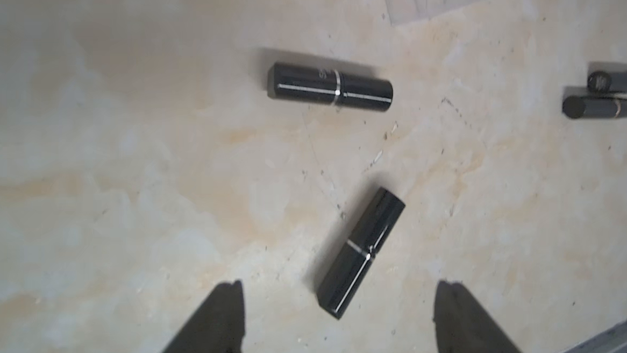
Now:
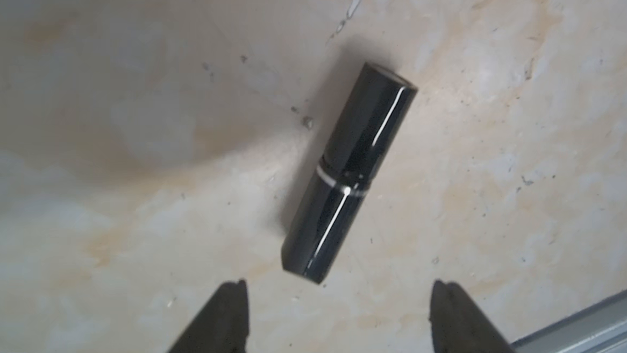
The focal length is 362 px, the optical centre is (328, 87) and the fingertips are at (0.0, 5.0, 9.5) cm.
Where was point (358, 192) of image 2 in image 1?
[371, 259]
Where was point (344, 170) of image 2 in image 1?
[365, 244]
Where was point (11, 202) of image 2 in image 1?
[173, 230]
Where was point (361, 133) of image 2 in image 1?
[375, 223]
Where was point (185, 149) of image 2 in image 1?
[278, 216]
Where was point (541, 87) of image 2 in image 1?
[457, 222]
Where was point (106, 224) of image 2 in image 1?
[216, 258]
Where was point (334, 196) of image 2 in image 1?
[359, 258]
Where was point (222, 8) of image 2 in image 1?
[320, 144]
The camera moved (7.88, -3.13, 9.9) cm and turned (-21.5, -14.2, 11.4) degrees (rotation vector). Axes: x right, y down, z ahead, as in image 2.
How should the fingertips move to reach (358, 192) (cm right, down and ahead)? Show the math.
In image 1: (371, 259)
Lens distortion: small
Without the rotation = (371, 259) rotated by (21.5, 14.2, -11.4) degrees = (478, 98)
Shift in x = 478 - 358 = 120 px
Pixels from centre = 478 - 328 = 150 px
Depth = (focal length × move right - pixels from centre × move ahead) / shift = (362 × 7.88 - 150 × 9.9) / 120 = (2852.56 - 1485) / 120 = 1367.56 / 120 = 11.4 cm
Right of the camera ≈ 0.9 cm
Down from the camera ≈ 3.1 cm
Offset = (right, down, depth) - fingertips = (0.9, 3.1, 11.4) - (0.0, 5.0, 9.5) = (0.9, -1.9, 1.9) cm
Between the fingers? no
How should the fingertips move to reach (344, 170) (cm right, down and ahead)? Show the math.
In image 1: (365, 244)
Lens distortion: small
Without the rotation = (365, 244) rotated by (21.5, 14.2, -11.4) degrees = (471, 86)
Shift in x = 471 - 344 = 127 px
Pixels from centre = 471 - 328 = 143 px
Depth = (focal length × move right - pixels from centre × move ahead) / shift = (362 × 7.88 - 143 × 9.9) / 127 = (2852.56 - 1415.7) / 127 = 1436.86 / 127 = 11.3 cm
Right of the camera ≈ 0.5 cm
Down from the camera ≈ 2.4 cm
Offset = (right, down, depth) - fingertips = (0.5, 2.4, 11.3) - (0.0, 5.0, 9.5) = (0.5, -2.6, 1.8) cm
Between the fingers? no
